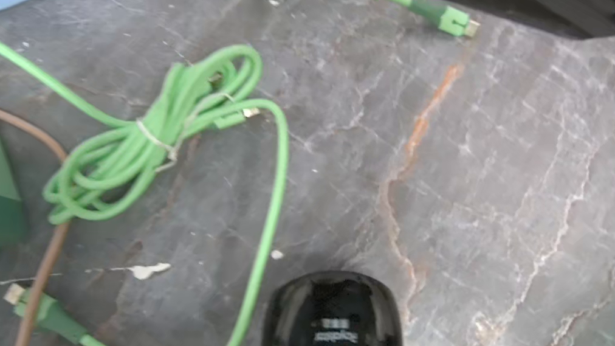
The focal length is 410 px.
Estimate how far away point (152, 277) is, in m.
0.176
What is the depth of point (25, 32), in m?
0.189
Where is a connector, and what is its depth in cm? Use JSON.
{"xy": [446, 18], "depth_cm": 20.8}
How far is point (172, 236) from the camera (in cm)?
18.0
